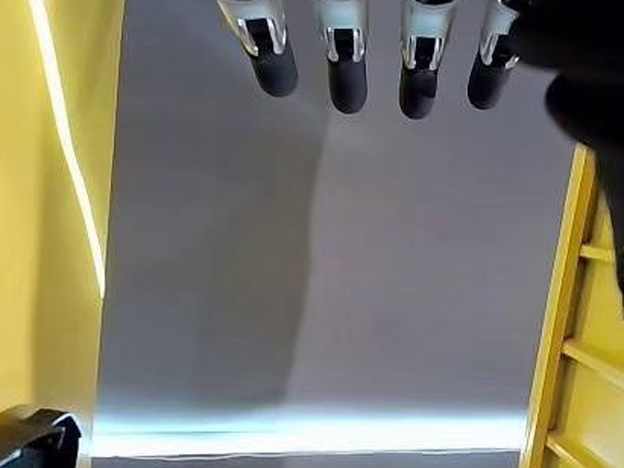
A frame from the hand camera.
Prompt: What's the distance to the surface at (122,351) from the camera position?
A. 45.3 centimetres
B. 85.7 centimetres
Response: B

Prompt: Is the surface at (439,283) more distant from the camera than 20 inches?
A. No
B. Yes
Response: B

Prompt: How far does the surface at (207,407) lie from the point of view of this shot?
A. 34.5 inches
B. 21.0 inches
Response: A

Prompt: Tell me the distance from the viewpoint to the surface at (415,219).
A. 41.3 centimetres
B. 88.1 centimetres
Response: B

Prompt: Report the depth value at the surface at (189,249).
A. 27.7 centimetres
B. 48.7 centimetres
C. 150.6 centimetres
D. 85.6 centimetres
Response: D

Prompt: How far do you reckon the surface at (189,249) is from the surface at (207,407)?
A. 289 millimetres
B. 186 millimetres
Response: A

